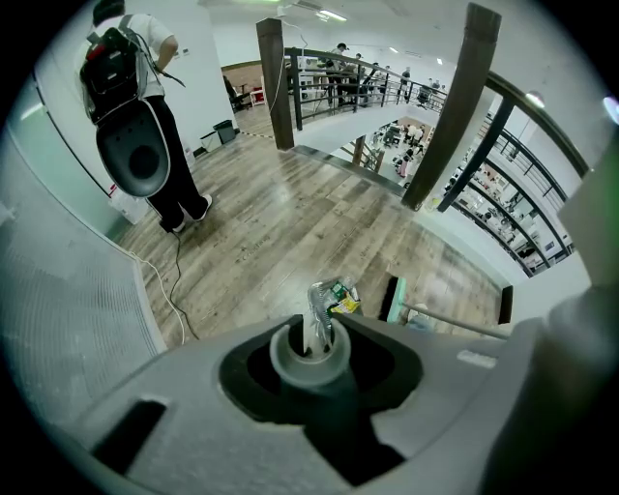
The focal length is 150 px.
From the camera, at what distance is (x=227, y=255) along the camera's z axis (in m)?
0.853

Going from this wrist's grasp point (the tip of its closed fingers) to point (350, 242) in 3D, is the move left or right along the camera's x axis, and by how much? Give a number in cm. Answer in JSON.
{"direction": "right", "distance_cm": 22.2}

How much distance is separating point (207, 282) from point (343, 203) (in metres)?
1.058

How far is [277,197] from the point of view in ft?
3.545

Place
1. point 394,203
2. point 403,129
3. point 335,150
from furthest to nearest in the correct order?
point 403,129 > point 335,150 > point 394,203

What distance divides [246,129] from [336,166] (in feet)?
6.512

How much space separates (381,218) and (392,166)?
5302 millimetres

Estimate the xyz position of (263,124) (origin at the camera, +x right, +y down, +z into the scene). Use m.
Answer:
(-0.855, -2.095, 2.019)

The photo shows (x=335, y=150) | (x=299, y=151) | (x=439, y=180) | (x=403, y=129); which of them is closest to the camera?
(x=439, y=180)

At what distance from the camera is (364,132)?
2465 mm

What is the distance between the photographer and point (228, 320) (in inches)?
26.25

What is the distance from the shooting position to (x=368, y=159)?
343.5cm

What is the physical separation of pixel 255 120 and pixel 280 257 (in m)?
2.978

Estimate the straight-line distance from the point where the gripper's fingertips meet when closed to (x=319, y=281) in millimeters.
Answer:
670

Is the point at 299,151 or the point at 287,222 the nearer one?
the point at 287,222

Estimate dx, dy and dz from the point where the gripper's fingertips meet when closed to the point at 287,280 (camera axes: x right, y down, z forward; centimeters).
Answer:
(-14.5, 14.1, 66.0)

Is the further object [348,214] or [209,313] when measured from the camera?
[348,214]

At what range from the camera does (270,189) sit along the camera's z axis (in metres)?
1.135

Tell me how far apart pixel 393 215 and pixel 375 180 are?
402 mm

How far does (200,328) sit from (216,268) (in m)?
0.370

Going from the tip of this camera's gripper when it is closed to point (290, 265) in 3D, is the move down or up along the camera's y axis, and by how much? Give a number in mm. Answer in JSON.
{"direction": "down", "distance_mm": 62}

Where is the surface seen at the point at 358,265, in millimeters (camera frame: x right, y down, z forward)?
(257, 115, 802)

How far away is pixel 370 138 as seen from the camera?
5.066 metres

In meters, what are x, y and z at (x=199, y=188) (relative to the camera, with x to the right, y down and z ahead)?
(-1.174, -0.594, 1.231)

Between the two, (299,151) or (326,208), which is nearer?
(326,208)

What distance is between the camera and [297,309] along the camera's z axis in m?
0.696

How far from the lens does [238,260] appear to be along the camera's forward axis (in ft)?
2.740
